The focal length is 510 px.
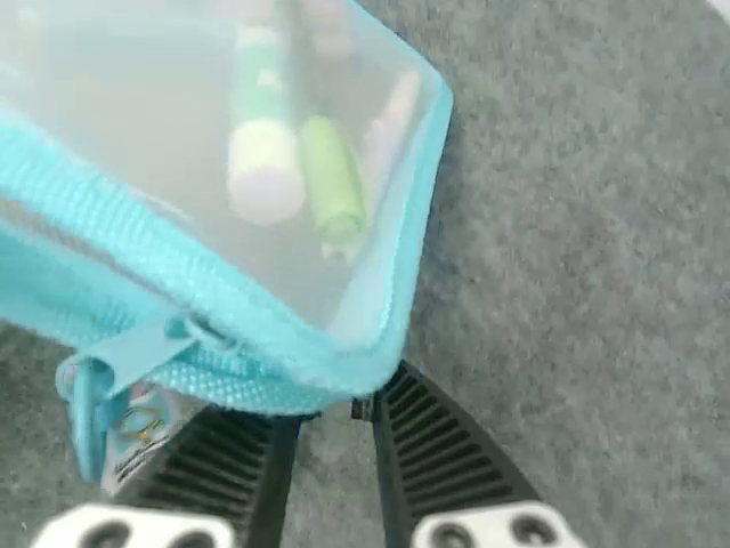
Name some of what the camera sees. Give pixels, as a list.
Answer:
- stationery [331, 182]

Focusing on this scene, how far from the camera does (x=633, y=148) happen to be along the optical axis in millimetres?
288

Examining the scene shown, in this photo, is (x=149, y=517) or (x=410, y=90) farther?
(x=410, y=90)

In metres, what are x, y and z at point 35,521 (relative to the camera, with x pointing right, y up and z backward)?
(-0.126, -0.092, -0.190)

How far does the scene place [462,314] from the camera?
244 millimetres

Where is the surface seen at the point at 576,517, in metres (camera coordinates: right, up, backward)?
(0.091, -0.110, -0.233)

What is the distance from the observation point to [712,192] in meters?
0.29

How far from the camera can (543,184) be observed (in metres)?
0.27

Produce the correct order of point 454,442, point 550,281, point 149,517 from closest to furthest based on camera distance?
point 149,517 < point 454,442 < point 550,281

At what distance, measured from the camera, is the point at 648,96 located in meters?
0.30

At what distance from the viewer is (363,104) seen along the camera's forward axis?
0.24 m

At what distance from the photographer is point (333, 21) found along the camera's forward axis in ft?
0.81

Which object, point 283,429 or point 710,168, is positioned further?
point 710,168

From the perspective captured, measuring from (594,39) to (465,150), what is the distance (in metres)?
0.12

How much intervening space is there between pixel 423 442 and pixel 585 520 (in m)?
0.18

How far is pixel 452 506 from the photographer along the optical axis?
0.270 feet

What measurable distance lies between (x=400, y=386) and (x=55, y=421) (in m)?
0.16

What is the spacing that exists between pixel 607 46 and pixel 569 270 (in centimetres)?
14.2
